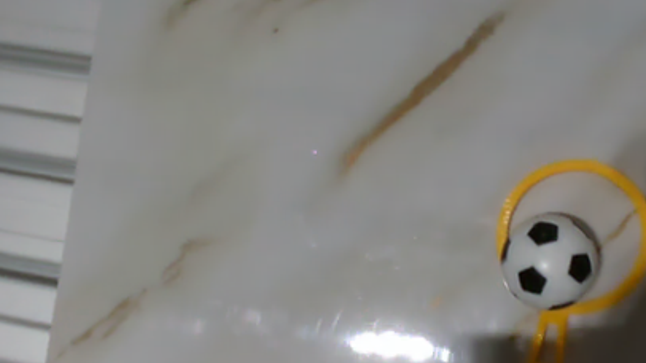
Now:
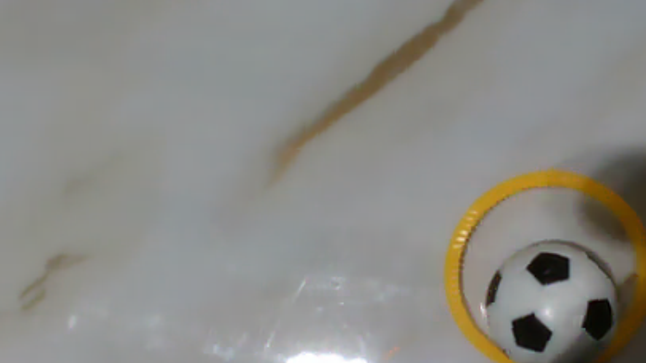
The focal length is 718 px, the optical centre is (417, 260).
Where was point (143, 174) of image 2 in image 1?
[248, 177]
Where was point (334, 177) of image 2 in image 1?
[394, 172]
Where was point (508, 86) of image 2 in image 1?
[528, 94]
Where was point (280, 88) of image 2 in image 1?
[350, 105]
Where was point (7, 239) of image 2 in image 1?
[149, 231]
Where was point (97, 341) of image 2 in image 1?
[219, 306]
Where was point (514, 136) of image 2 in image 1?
[535, 133]
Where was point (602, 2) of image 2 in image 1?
[603, 21]
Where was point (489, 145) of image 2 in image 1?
[515, 141]
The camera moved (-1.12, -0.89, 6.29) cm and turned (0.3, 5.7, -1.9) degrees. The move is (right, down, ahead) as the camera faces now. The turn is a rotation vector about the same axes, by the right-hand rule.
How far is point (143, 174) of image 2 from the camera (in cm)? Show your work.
Match in image 1: (248, 177)
Lens distortion: small
Without the rotation = (248, 177) rotated by (-0.3, -5.7, 1.9) degrees = (174, 172)
Parallax in x = 174 - 143 = 31 px
Pixels from centre = 174 - 417 = -243 px
Depth = (focal length * move right - pixels from centre * move ahead) / parallax = (718 * (-1.12) - (-243) * 6.29) / 31 = (-804.16 - (-1528.47)) / 31 = 724.31 / 31 = 23.4 cm
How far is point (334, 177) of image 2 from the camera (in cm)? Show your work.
Match in image 1: (394, 172)
Lens distortion: small
Without the rotation = (394, 172) rotated by (-0.3, -5.7, 1.9) degrees = (325, 173)
Parallax in x = 325 - 334 = -9 px, too small to triangulate
Depth: about 23.7 cm
